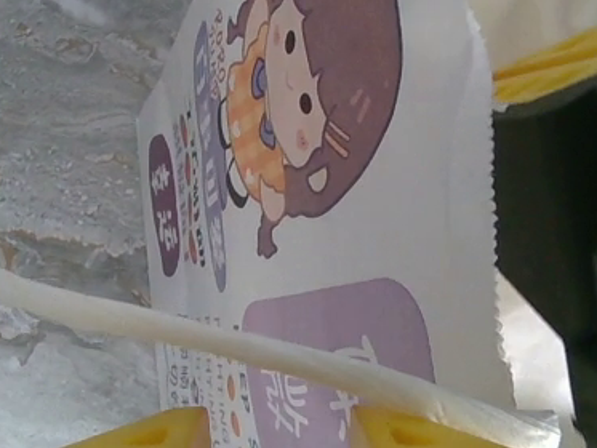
The camera is separated from pixel (50, 39) by 345 millimetres.
As for pixel (168, 208) and pixel (530, 293), the farther away is pixel (168, 208).
Between pixel (556, 100) and pixel (136, 428), the one closer to the camera is pixel (136, 428).
Pixel (373, 79) appears at a camera distance of 121 millimetres.
Along the camera's viewing axis, pixel (356, 236) is 130 millimetres out.
Pixel (168, 208) and pixel (50, 39) are 130 millimetres apart.
